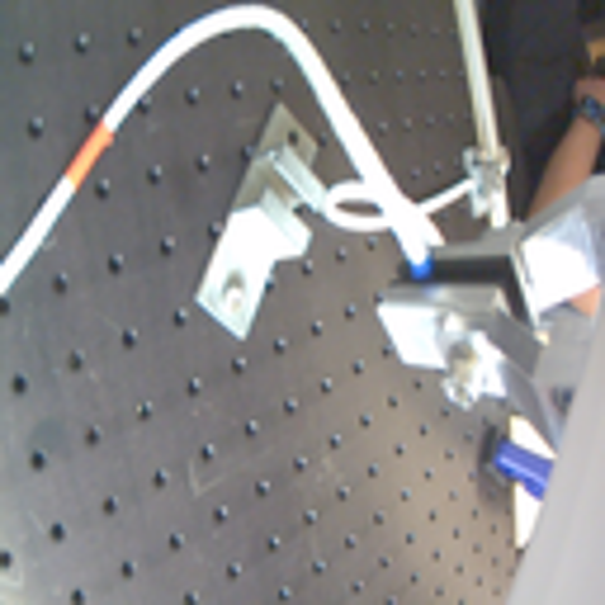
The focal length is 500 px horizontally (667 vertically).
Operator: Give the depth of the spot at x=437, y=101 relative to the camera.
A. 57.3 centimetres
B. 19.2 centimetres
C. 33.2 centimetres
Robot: C. 33.2 centimetres
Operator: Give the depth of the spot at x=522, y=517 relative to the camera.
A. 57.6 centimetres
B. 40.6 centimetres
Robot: B. 40.6 centimetres
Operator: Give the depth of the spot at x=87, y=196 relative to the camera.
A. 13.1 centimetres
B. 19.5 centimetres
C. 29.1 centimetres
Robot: B. 19.5 centimetres
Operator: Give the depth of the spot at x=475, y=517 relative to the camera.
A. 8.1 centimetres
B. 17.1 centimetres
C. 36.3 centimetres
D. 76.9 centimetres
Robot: C. 36.3 centimetres
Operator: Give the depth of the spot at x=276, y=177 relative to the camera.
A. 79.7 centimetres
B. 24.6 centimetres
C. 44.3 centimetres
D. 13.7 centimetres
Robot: B. 24.6 centimetres
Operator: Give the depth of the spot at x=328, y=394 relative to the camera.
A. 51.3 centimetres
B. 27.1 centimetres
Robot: B. 27.1 centimetres
